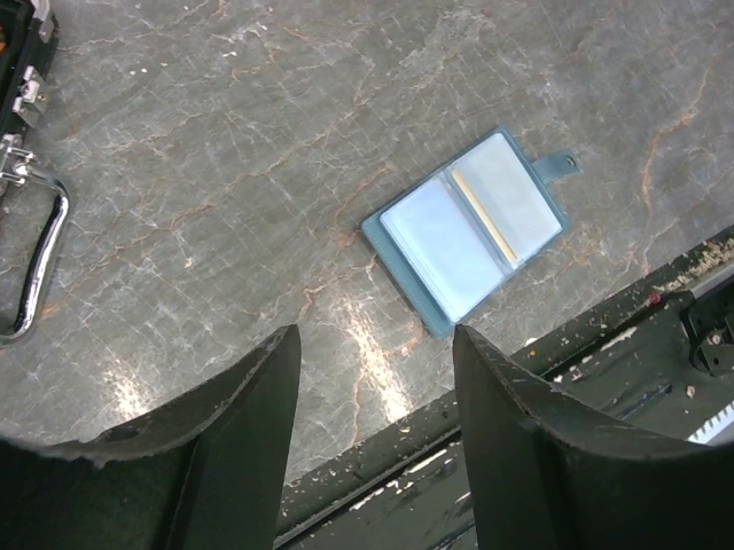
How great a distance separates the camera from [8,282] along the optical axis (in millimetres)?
295

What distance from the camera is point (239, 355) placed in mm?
329

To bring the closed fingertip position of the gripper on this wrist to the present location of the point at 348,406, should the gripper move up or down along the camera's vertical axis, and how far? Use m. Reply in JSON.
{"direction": "down", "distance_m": 0.073}

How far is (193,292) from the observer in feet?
1.067

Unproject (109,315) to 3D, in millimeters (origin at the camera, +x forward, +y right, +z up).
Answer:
(310, -158, -25)

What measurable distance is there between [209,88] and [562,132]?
0.293m

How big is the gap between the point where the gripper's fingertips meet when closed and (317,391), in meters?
0.205

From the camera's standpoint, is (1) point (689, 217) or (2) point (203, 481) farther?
(1) point (689, 217)

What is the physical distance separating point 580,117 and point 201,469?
18.11 inches

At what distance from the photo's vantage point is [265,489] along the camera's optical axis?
10.1 centimetres

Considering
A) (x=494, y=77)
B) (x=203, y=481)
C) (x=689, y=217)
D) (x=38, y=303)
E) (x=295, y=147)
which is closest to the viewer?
(x=203, y=481)

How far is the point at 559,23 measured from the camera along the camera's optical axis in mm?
443

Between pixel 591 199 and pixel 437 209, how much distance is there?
0.521 ft

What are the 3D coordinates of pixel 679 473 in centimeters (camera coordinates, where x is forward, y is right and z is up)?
(4.1, 2.7, -1.7)

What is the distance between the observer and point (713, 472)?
0.037m

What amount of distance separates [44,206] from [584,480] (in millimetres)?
339

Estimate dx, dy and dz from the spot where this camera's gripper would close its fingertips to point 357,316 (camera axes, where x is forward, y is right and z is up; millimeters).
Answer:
(207, -10, -11)

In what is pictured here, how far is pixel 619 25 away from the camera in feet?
1.526

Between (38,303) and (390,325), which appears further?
(390,325)

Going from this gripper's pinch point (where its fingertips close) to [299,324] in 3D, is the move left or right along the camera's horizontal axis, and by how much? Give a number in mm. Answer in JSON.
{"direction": "left", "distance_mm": 49}

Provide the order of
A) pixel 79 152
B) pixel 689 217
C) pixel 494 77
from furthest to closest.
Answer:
pixel 689 217
pixel 494 77
pixel 79 152

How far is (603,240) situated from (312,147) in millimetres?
265

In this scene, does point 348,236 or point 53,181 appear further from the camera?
point 348,236

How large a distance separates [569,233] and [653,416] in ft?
0.575

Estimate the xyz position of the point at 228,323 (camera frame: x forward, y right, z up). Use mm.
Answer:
(330, -91, -32)

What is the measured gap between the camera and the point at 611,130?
17.61 inches

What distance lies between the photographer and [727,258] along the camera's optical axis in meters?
0.478
